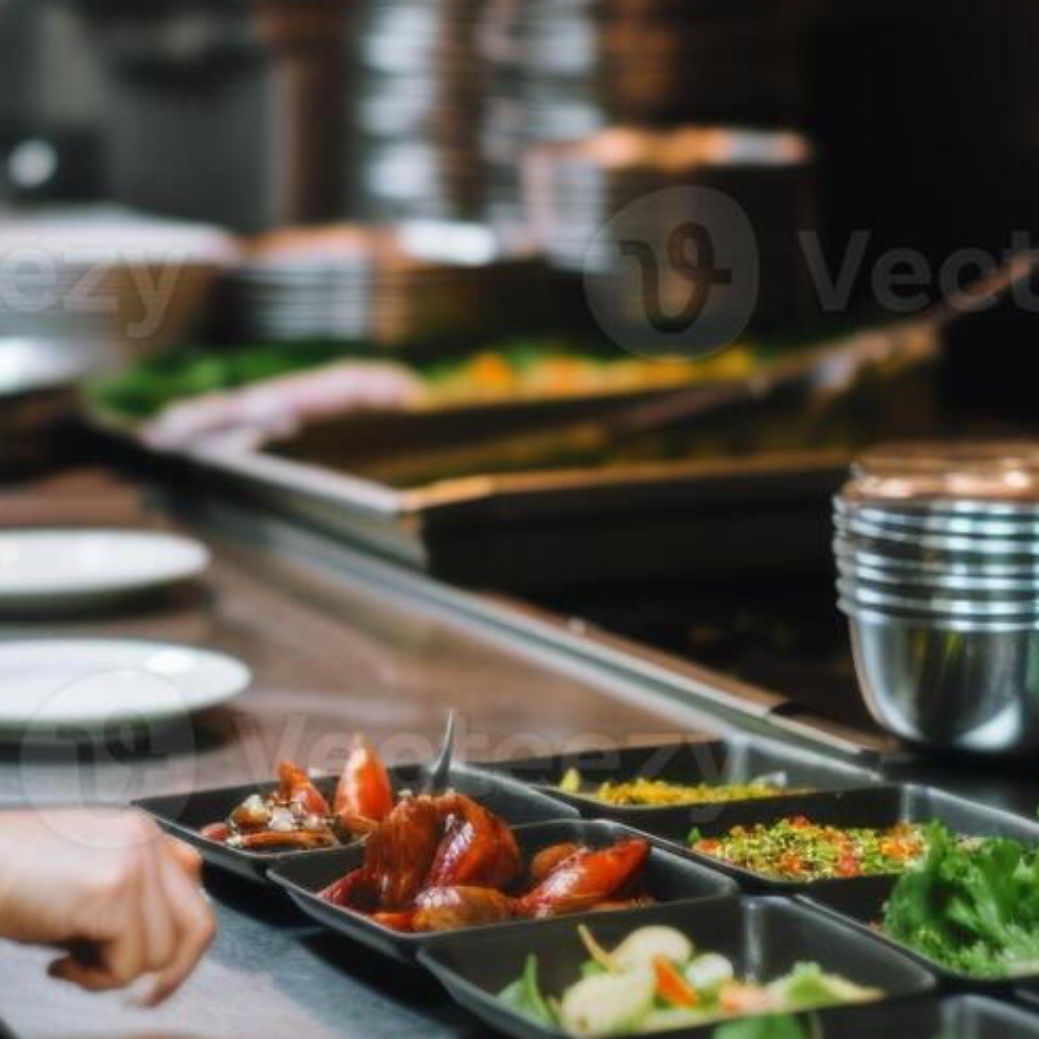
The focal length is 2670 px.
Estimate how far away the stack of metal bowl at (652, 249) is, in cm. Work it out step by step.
Opposite edges: (523, 218), (814, 218)
Real span ≈ 35.2 cm
Span in the image = 814 - 523 = 291 px
Depth = focal length × real span / span in the image = 2670 × 35.2 / 291 = 323.0 cm
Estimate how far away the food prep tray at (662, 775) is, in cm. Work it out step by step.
Opposite edges: (494, 767), (877, 782)
Real span ≈ 26.8 cm
Span in the image = √((877 - 494)² + (782 - 767)²) = 383 px
Depth = focal length × real span / span in the image = 2670 × 26.8 / 383 = 186.8 cm
